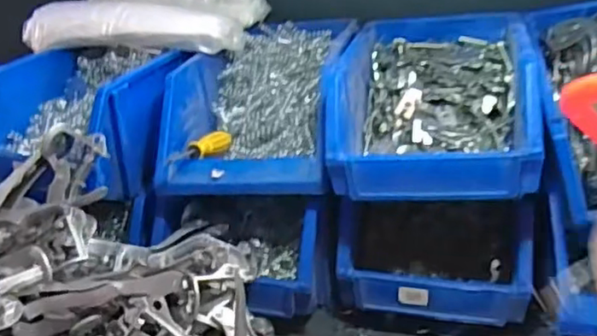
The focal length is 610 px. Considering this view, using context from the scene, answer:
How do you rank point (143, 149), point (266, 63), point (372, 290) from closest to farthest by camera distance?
1. point (372, 290)
2. point (143, 149)
3. point (266, 63)

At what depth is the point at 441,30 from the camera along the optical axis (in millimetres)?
833

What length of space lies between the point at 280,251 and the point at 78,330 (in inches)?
9.24

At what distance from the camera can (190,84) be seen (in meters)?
0.746

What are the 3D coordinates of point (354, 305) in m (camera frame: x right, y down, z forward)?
(0.060, 0.149, 0.662)

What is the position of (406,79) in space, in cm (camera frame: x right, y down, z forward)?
(13.5, -11.1, 76.7)

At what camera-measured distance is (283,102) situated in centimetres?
77.5

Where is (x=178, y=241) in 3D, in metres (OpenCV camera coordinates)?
(-0.122, 0.074, 0.611)

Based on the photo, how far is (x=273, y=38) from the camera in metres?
0.853

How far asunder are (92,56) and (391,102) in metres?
0.424

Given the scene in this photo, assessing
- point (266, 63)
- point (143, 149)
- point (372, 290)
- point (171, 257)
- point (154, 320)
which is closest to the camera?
point (154, 320)

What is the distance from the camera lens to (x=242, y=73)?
0.824 metres

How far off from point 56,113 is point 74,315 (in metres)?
0.319

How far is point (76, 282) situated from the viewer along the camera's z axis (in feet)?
1.912

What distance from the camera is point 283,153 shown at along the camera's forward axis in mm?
737

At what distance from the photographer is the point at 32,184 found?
25.52 inches

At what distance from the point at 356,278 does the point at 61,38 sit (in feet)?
1.728

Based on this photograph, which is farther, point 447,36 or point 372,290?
point 447,36

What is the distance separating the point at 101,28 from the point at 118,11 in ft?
0.116

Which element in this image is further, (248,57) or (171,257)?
(248,57)

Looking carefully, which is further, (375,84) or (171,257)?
(375,84)

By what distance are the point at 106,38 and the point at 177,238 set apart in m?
0.340

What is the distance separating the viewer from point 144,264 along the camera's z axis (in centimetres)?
58.1
